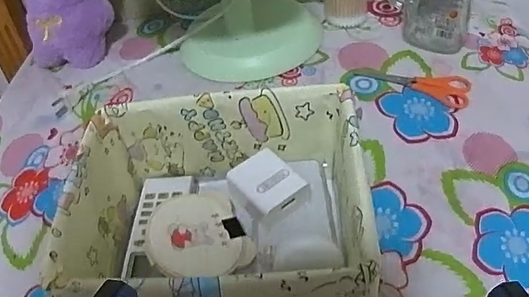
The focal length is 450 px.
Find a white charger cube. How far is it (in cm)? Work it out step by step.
Location: (263, 186)
Edge pixels: (243, 162), (287, 212)
Apparent size = sqrt((287 - 243)^2 + (212 - 162)^2) = 67 px
True size: about 4.8 cm
Depth = focal length * true size / apparent size = 450 * 4.8 / 67 = 32.2 cm
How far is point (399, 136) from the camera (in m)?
0.421
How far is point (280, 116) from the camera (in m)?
0.334
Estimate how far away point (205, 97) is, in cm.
32.3
